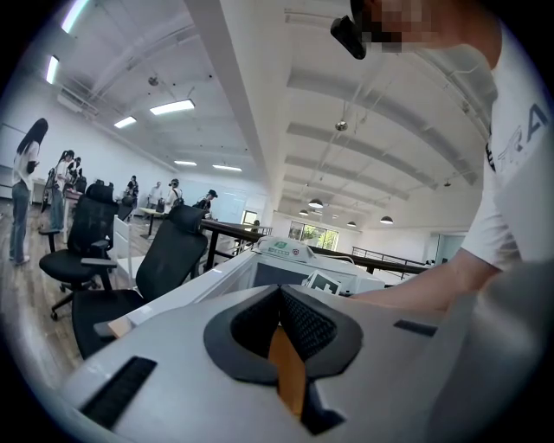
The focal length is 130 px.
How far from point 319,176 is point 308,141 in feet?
5.412

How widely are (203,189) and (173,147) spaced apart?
229.4 centimetres

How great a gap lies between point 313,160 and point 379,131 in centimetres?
221.7

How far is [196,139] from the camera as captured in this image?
3.802 meters

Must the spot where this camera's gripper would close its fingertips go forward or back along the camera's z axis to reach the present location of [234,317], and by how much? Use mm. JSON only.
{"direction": "back", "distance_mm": 51}

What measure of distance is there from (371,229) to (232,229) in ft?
21.684

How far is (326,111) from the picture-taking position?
2.167 m

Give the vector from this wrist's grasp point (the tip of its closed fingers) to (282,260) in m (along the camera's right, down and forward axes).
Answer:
(0.003, 0.077, 0.289)

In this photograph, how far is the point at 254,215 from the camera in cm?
521.6

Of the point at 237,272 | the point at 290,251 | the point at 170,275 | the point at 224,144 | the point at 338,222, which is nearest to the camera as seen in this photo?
the point at 237,272

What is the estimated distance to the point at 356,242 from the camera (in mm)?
5601

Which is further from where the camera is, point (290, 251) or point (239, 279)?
point (290, 251)

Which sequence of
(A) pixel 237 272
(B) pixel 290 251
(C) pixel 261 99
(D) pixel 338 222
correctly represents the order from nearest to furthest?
1. (A) pixel 237 272
2. (B) pixel 290 251
3. (C) pixel 261 99
4. (D) pixel 338 222

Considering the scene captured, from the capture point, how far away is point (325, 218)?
226.64 inches

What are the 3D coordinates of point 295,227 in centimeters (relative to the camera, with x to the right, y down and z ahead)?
(72.3, 34.1, 565.0)

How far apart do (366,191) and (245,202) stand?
195.12 inches

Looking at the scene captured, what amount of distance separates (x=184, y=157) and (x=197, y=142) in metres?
1.328

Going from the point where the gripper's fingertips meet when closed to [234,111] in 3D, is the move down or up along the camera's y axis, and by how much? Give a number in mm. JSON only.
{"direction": "up", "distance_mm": 1190}

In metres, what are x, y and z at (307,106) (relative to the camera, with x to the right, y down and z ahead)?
(0.597, -2.345, 2.198)

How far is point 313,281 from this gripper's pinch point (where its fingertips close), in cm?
17.5

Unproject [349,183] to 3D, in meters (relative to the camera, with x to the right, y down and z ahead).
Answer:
(2.676, -1.355, 4.558)

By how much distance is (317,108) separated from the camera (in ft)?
7.124

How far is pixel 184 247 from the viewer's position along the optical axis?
0.636m

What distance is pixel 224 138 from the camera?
3.727m

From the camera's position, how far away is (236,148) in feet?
13.694

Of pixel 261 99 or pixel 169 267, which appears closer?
pixel 169 267

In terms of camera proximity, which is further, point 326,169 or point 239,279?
point 326,169
